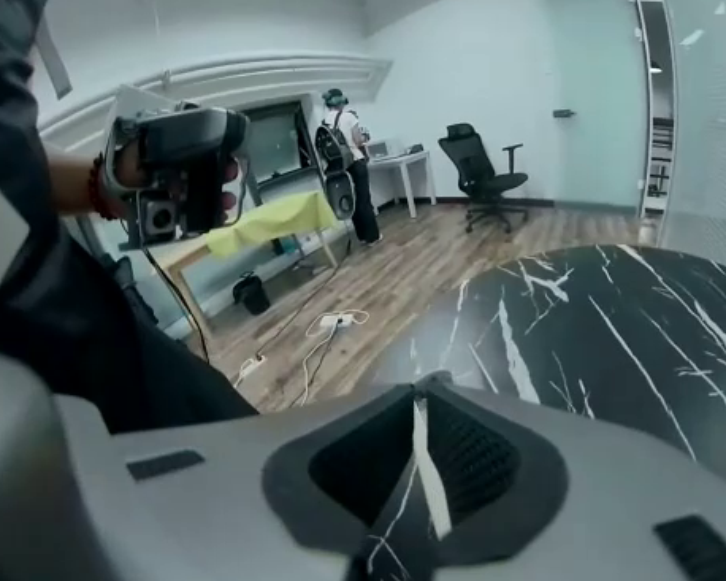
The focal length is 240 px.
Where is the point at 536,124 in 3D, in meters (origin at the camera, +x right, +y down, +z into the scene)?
(1.628, -1.612, 1.591)

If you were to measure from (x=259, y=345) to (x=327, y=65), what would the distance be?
9.292 feet

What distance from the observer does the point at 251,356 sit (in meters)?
1.608

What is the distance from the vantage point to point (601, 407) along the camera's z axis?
0.156m

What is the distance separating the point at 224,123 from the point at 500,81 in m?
2.815

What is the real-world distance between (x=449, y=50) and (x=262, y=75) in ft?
6.496

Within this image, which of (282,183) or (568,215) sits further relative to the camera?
(282,183)

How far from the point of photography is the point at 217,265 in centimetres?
247.5

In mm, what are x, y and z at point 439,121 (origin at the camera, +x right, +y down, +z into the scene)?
(848, -2018, 2329)

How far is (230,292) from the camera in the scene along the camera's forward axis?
246.6 cm

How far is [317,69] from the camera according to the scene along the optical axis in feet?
6.580

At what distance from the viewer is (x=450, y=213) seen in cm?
263.2

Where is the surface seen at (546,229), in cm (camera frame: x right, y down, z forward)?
(162.5, -53.0, 169.4)

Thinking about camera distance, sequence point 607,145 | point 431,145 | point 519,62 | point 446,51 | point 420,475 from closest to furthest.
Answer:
point 420,475 < point 607,145 < point 519,62 < point 446,51 < point 431,145

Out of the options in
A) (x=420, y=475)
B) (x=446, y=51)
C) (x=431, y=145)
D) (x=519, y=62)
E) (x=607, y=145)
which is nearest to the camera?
(x=420, y=475)

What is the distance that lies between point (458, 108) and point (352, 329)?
2578 mm

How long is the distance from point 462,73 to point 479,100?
37.1 centimetres

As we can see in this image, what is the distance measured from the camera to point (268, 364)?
149.5 centimetres

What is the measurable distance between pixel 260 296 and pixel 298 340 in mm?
632

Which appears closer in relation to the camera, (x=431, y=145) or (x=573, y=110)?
(x=573, y=110)

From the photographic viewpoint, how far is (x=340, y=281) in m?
2.069

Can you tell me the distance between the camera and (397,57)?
2182 mm
